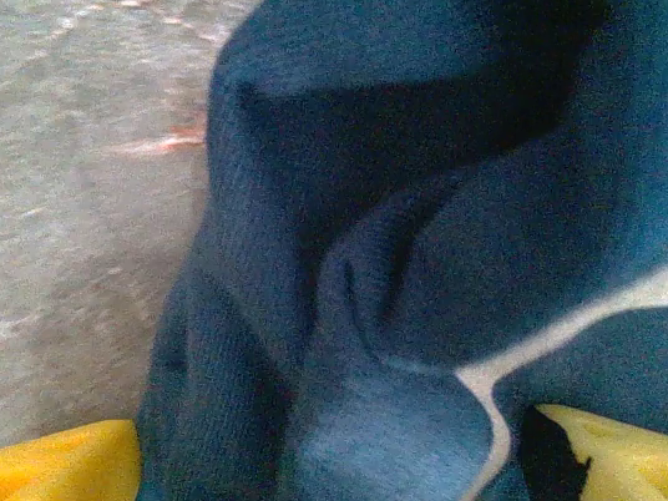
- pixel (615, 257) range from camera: 77 millimeters.
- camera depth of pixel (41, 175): 82 millimeters.
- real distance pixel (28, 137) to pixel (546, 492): 107 millimeters.
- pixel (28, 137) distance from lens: 81 millimeters.
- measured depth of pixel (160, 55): 81 millimeters.
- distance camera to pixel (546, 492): 85 millimeters.
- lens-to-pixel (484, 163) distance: 87 millimeters.
